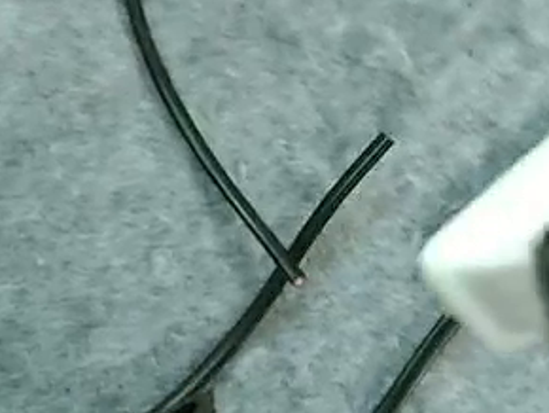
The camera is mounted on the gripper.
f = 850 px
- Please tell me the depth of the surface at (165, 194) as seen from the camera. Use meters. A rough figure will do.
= 0.23
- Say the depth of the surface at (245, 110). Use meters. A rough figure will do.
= 0.23
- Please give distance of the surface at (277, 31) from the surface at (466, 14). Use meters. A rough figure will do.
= 0.05
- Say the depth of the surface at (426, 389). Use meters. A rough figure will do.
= 0.22
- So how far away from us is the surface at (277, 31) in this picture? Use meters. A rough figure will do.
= 0.23
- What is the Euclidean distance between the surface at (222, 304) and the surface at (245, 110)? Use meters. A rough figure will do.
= 0.05
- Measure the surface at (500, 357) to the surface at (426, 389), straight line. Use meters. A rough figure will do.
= 0.02
